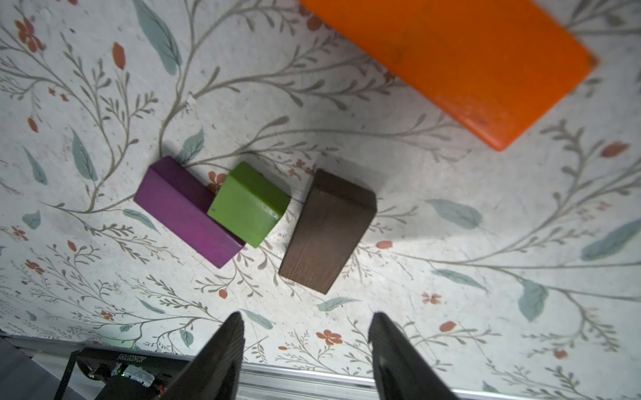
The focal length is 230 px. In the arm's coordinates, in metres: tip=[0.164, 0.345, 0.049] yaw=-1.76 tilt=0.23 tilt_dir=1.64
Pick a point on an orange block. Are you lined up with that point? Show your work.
Orange block: at (468, 66)
Spot straight below the gripper: (324, 273)
Offset right in the picture ≈ 0.040 m
Offset up in the picture ≈ 0.090 m
Picture right, in the arm's axes = (cos(yaw), sin(yaw)) = (cos(-1.76), sin(-1.76)) = (-0.188, -0.982)
Picture up, in the arm's axes = (-sin(yaw), cos(yaw)) = (0.982, -0.188)
Move = offset right · picture right + offset up · picture up = 0.040 · (-0.188, -0.982) + 0.090 · (0.982, -0.188) = (0.081, -0.056) m
Goal = tip + move = (0.164, 0.345) + (0.081, -0.056) = (0.245, 0.289) m
Distance to move = √(0.081² + (-0.056)²) = 0.098 m
Lined up (within 0.02 m)? 0.098 ≥ 0.02, so no
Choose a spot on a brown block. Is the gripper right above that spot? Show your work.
Brown block: at (328, 232)
Spot straight below the gripper: (324, 273)
Offset right in the picture ≈ 0.001 m
Offset up in the picture ≈ 0.027 m
Picture right, in the arm's axes = (cos(yaw), sin(yaw)) = (cos(-1.76), sin(-1.76)) = (-0.188, -0.982)
Picture up, in the arm's axes = (-sin(yaw), cos(yaw)) = (0.982, -0.188)
Move = offset right · picture right + offset up · picture up = 0.001 · (-0.188, -0.982) + 0.027 · (0.982, -0.188) = (0.026, -0.006) m
Goal = tip + move = (0.164, 0.345) + (0.026, -0.006) = (0.190, 0.339) m
Distance to move = √(0.026² + (-0.006)²) = 0.027 m
Lined up (within 0.02 m)? 0.027 ≥ 0.02, so no
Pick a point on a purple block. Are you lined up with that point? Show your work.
Purple block: at (187, 211)
Spot straight below the gripper: (324, 273)
Offset right in the picture ≈ -0.071 m
Offset up in the picture ≈ 0.027 m
Picture right, in the arm's axes = (cos(yaw), sin(yaw)) = (cos(-1.76), sin(-1.76)) = (-0.188, -0.982)
Picture up, in the arm's axes = (-sin(yaw), cos(yaw)) = (0.982, -0.188)
Move = offset right · picture right + offset up · picture up = -0.071 · (-0.188, -0.982) + 0.027 · (0.982, -0.188) = (0.040, 0.065) m
Goal = tip + move = (0.164, 0.345) + (0.040, 0.065) = (0.204, 0.410) m
Distance to move = √(0.040² + 0.065²) = 0.076 m
Lined up (within 0.02 m)? 0.076 ≥ 0.02, so no
